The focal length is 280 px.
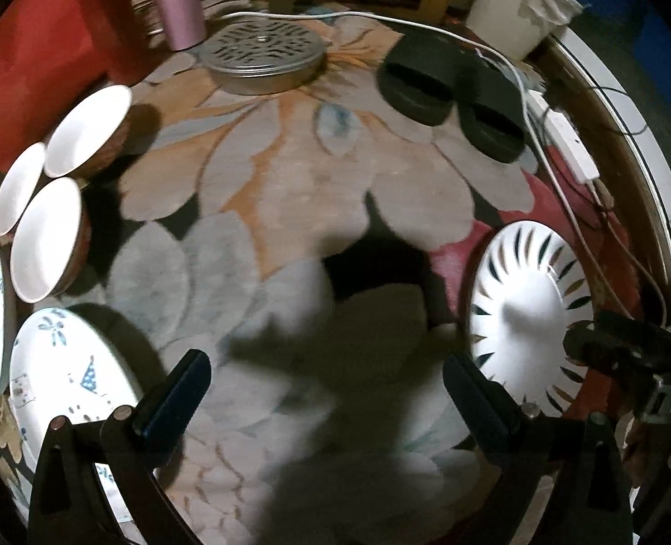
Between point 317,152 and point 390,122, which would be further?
point 390,122

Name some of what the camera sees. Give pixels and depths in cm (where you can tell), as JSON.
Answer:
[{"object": "pink cup", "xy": [178, 7]}, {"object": "round metal perforated lid", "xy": [263, 57], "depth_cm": 21.2}]

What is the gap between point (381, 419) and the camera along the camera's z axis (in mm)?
189

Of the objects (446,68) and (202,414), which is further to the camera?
(446,68)

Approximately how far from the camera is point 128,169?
20.3 cm

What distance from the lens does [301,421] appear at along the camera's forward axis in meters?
0.181

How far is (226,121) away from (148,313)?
19.1 centimetres

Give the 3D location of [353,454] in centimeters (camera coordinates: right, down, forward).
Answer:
(1.4, 13.9, 18.0)

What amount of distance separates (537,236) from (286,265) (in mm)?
247

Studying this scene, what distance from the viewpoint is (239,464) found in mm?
165

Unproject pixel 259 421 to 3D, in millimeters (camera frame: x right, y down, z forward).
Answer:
(-54, 108, 177)

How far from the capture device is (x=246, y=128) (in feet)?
0.756

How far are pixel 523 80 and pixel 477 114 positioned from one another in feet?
0.998

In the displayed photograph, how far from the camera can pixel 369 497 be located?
0.560 feet

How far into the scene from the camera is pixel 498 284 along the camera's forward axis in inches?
8.80

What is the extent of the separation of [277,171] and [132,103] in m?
0.228

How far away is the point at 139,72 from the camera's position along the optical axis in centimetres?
22.0

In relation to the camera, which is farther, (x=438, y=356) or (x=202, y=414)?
(x=438, y=356)
